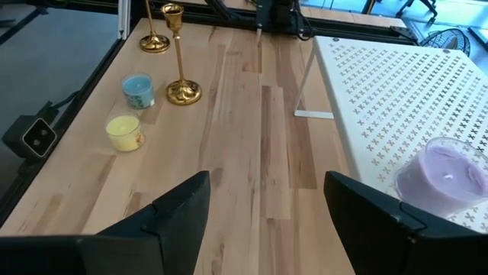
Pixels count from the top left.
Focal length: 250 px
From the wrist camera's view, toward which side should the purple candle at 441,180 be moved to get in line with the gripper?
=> Left
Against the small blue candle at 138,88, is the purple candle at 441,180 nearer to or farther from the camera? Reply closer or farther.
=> Closer
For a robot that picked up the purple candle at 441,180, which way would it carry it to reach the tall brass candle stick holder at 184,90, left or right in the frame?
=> Left
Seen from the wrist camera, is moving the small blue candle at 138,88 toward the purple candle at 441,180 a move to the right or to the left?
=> Right
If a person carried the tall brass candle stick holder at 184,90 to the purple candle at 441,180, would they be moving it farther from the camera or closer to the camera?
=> Closer
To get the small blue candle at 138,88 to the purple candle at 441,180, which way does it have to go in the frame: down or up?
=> Down
